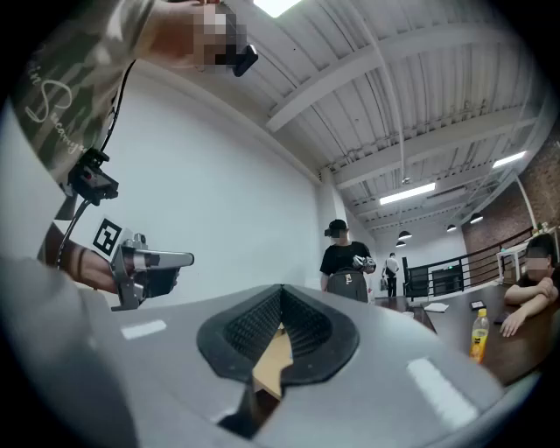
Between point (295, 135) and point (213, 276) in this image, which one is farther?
point (295, 135)

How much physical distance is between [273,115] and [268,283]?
74.32 inches

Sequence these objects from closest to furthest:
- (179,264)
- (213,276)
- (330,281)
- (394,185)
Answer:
(179,264) < (213,276) < (330,281) < (394,185)

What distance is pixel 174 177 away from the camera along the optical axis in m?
0.687

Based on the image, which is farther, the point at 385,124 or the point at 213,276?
the point at 385,124

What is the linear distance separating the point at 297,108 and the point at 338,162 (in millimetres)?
1366

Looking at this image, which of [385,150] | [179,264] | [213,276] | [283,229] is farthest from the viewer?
[385,150]

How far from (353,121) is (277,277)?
2182 mm

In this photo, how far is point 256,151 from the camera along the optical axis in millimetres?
1331

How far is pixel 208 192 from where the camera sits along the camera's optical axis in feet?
2.793

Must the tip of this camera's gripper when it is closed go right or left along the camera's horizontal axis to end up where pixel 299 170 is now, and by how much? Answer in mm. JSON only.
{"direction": "right", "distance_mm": 265}

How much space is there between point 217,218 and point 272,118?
1.216m

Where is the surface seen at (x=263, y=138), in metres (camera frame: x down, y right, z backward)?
(-0.967, -0.222, -1.392)

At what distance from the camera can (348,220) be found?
3257mm

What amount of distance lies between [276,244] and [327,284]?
57.0 cm

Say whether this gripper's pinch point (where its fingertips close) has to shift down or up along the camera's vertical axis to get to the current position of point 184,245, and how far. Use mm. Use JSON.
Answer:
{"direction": "down", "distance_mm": 92}

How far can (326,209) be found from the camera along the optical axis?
2.080 metres

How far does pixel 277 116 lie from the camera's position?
3.958ft

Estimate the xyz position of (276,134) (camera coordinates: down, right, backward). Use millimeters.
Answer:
(-1077, -82, -1463)

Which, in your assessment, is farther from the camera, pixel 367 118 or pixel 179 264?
pixel 367 118

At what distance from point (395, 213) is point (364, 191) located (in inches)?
95.89

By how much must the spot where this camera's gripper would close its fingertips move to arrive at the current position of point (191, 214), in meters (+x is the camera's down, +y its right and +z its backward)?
(-0.091, -0.570, -0.625)

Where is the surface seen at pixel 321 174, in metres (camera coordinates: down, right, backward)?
(-0.881, 0.740, -2.371)

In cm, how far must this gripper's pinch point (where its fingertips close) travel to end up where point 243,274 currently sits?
90.3

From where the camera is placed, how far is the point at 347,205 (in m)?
3.542

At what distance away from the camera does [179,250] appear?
2.078 feet

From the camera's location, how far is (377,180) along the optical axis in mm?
2600
